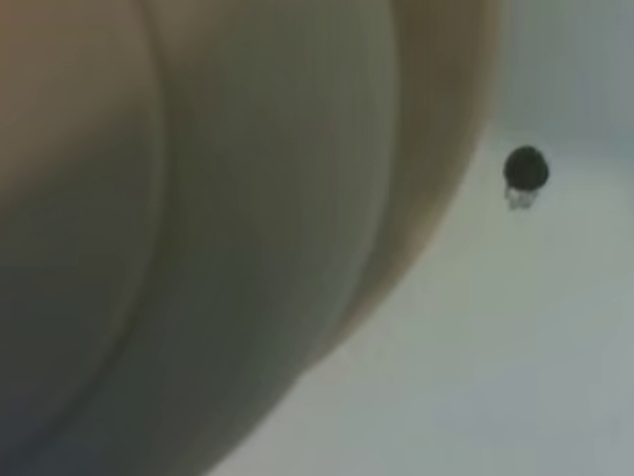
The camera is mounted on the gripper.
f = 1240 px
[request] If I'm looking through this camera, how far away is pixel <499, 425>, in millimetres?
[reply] 156 millimeters.
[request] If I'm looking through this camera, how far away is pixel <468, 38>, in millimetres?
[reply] 142 millimeters.
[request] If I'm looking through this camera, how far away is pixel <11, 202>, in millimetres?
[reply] 77 millimeters.
